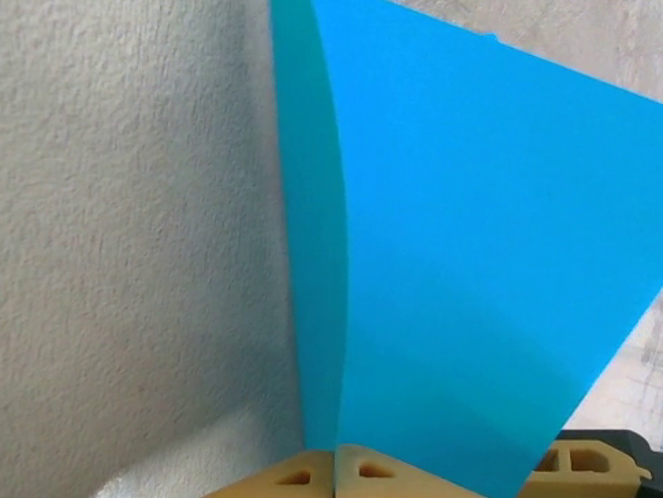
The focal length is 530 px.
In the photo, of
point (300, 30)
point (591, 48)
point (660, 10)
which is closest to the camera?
point (300, 30)

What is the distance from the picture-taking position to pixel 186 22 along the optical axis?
86mm

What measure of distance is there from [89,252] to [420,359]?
0.07m

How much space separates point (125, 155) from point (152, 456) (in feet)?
0.17

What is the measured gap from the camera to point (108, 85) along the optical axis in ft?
0.26

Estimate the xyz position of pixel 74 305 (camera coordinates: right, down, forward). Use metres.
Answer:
(-0.039, 0.009, 0.079)

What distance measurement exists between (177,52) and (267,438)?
7.9 centimetres

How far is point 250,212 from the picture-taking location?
0.10 m

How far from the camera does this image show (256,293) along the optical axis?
10.6 centimetres

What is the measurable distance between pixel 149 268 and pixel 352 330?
43 millimetres

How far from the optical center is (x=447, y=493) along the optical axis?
0.07 m

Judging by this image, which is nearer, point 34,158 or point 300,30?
point 34,158

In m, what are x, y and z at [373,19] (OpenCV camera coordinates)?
(0.008, -0.042, 0.101)

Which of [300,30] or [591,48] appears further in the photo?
[591,48]

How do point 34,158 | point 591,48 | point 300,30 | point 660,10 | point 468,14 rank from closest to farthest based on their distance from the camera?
point 34,158 < point 300,30 < point 468,14 < point 591,48 < point 660,10

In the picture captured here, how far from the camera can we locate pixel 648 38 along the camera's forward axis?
10.85 inches

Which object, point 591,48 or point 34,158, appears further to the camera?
point 591,48

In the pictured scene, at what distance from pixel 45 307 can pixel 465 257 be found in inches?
2.94

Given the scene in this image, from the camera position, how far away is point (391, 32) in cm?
10.1

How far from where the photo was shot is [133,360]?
0.289 feet

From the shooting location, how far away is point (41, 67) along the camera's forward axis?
0.07 m

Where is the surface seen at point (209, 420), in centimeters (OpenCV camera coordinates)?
(-2.4, 3.4, 10.2)

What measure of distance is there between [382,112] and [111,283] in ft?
0.19
